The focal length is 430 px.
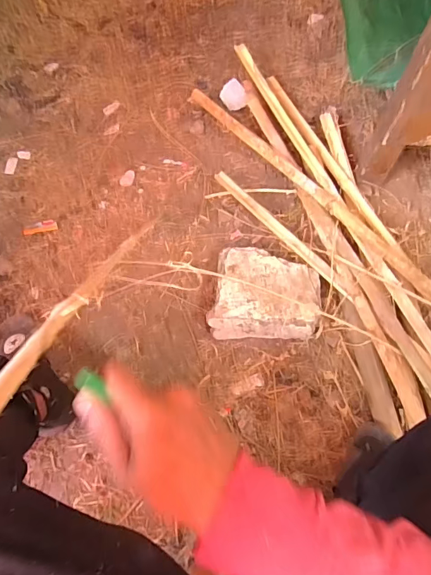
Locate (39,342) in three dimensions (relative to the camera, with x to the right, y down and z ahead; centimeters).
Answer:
(-10.9, 3.4, 26.5)

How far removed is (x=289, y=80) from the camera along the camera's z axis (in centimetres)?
113.8

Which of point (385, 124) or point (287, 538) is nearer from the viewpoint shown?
point (287, 538)

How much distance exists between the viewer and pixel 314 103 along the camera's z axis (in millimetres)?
1098

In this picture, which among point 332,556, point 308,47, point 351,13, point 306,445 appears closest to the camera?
point 332,556

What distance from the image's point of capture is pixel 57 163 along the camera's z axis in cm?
105.4

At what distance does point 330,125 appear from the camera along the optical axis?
1006 millimetres

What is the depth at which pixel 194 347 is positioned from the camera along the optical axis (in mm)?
841

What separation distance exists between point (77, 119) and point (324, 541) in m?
1.128

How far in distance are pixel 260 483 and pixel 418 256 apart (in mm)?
739

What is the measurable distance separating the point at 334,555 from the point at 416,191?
3.005 ft

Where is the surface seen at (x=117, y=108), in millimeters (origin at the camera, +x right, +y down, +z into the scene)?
(-257, -468, 1121)

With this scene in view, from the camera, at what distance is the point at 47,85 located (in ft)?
3.784

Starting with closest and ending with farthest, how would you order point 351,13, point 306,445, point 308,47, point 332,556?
point 332,556, point 306,445, point 351,13, point 308,47

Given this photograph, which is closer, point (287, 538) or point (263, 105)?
point (287, 538)

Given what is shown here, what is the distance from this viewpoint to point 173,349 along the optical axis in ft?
2.775

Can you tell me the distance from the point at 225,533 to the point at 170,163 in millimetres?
907

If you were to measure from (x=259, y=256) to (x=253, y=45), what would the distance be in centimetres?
73.0

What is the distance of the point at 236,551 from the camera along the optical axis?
0.263 meters

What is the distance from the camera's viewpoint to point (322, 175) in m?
0.908

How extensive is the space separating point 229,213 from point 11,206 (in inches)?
20.32

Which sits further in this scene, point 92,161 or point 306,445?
point 92,161

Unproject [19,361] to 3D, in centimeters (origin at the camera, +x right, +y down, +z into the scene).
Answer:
(-11.0, 4.1, 24.1)
